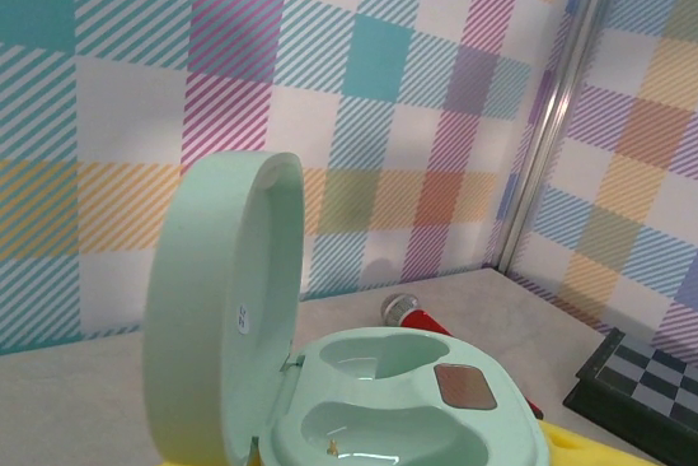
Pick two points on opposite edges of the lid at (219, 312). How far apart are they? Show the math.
Actual span ≈ 3.9 cm
Endpoints: (198, 465), (243, 152)
Span in pixels = √((243 − 198)² + (465 − 152)²) = 316 px
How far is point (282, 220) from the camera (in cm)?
9.3
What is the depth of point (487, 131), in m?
0.78
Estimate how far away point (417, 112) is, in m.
0.67
